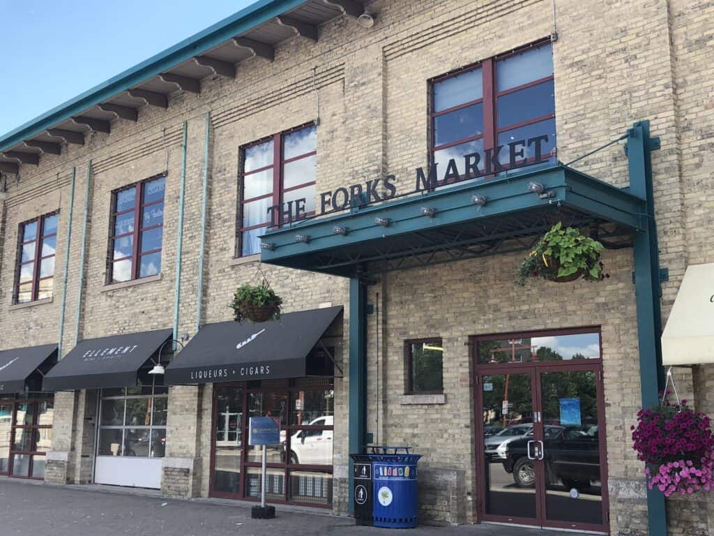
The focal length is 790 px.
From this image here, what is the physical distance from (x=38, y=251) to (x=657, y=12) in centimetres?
1704

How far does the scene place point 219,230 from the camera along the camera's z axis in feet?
53.5

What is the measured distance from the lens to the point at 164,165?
1792 cm

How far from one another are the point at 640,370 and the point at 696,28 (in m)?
4.53

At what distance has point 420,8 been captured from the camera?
1353 cm

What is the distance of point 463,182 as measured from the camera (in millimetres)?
12578

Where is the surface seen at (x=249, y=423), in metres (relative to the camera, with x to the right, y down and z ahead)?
(-1.80, 2.62, 13.32)

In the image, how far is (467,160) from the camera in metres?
10.9

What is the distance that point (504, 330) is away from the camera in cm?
1166

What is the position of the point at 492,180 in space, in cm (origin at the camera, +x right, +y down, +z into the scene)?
(164, -106, 959)

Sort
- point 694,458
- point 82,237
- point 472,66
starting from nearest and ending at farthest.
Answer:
point 694,458 → point 472,66 → point 82,237

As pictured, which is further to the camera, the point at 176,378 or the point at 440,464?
the point at 176,378

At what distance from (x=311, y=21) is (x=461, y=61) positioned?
138 inches

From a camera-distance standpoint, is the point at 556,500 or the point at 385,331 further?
the point at 385,331

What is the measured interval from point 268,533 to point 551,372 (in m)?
4.66

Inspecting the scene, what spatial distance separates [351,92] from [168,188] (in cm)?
552

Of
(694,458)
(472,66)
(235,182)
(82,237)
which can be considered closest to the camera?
(694,458)

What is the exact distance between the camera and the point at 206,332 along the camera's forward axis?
15.8 m

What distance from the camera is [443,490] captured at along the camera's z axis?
38.5 feet

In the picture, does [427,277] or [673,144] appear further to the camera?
[427,277]

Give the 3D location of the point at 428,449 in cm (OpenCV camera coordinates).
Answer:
(111, 281, 1226)

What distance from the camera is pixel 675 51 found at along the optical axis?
1051 centimetres

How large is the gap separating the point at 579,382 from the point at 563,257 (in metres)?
2.83
